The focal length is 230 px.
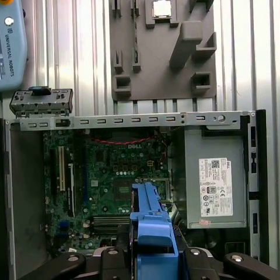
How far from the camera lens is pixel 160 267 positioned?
0.114 metres

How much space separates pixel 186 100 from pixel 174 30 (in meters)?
0.141

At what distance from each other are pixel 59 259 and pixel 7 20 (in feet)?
1.587

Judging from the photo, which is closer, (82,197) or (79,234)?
(82,197)

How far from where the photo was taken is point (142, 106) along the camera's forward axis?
1.519 ft

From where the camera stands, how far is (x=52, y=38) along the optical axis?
1.523ft

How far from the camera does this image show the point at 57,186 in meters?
0.438

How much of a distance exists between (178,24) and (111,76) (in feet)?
0.544

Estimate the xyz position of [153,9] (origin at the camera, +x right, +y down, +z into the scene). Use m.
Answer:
(0.026, -0.254, 0.447)

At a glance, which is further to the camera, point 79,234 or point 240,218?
point 79,234

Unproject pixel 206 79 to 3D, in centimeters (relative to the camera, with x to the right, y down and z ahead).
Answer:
(12.3, -11.2, 42.8)

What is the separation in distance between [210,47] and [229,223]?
0.299m

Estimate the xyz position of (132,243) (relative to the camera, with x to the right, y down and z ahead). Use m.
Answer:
(-0.004, 0.057, 0.125)

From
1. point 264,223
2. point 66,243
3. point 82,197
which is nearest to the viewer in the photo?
point 264,223

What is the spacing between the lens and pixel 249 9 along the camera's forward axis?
465mm

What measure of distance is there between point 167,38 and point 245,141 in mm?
269

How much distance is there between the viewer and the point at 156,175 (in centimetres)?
44.5

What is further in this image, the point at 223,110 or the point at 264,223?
the point at 223,110

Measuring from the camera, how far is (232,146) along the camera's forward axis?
307 mm

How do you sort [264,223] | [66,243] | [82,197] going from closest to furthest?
[264,223]
[82,197]
[66,243]

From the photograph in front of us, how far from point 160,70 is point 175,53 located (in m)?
0.068

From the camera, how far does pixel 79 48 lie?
464mm

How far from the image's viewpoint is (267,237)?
0.294m
